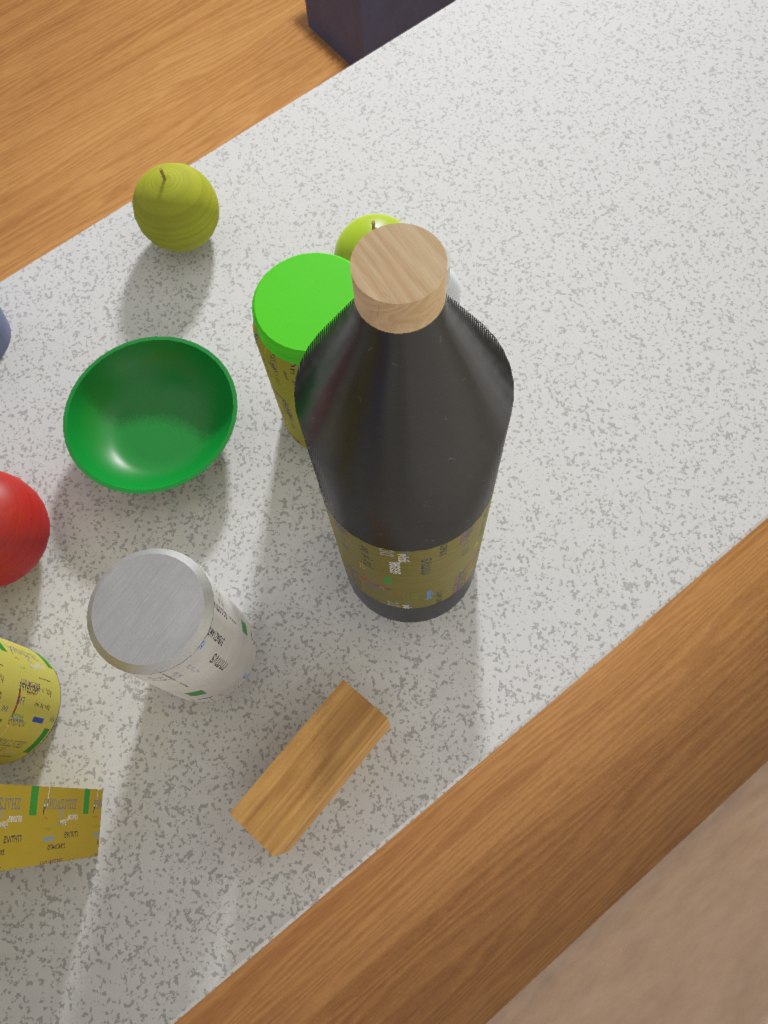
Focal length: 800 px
Q: how wide would u say the bowl at pixel (150,415) is
Use cm. No need to be exact.
A: About 12 cm.
Q: How wide is the can at pixel (171,626), for grasping purposes, in cm? No need to be exact.
A: Approximately 6 cm.
Q: The bottle at pixel (405,426) and the can at pixel (171,626): distance, in cm? No need to be exact.
A: About 19 cm, straight-line.
Q: Which sits closer to the camera, the bowl at pixel (150,415) or the block at pixel (311,769), in this frame?
A: The block is closest.
